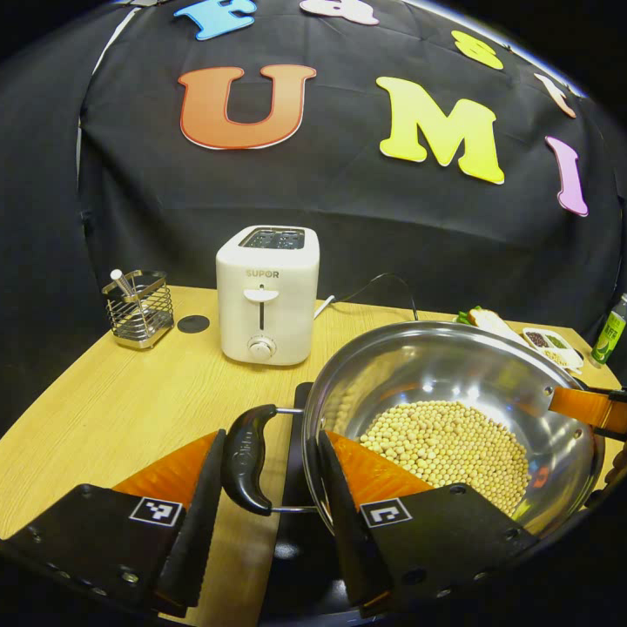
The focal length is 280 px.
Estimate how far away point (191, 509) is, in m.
0.07
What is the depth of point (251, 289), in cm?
29.1
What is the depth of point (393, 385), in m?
0.22
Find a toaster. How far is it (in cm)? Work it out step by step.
Pixel: (269, 255)
Edges: (218, 293), (315, 297)
Size in pixels = sqrt((315 - 218)**2 + (297 - 293)**2) = 97 px
Actual size ~ 10.9 cm
Distance = focal length * actual size / size in pixels = 280 * 10.9 / 97 = 31.5 cm
